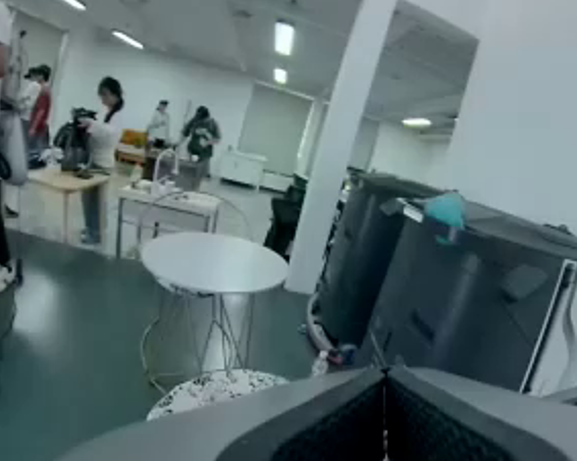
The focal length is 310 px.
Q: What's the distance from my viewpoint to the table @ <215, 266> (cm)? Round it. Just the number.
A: 107
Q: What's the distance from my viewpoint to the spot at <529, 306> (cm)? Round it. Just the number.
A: 69
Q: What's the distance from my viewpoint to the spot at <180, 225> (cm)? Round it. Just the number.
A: 237
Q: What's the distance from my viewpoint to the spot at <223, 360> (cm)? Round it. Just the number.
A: 161
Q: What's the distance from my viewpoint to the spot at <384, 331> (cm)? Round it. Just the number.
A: 104
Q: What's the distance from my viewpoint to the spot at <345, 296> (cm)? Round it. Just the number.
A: 164
